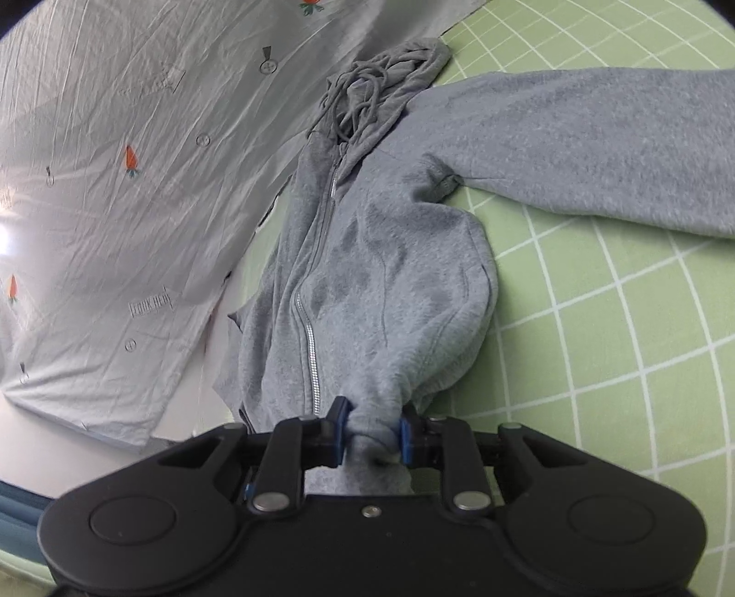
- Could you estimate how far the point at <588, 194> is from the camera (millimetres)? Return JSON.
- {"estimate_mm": 145}
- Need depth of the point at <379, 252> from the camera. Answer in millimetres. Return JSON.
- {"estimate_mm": 250}
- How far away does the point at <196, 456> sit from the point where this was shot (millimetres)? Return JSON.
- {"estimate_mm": 72}
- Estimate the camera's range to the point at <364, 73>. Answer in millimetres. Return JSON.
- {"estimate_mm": 329}
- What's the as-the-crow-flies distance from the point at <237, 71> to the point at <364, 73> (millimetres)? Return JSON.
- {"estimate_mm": 233}
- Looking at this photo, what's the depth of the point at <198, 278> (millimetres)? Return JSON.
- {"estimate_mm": 720}
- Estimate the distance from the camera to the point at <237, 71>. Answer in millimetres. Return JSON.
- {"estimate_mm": 398}
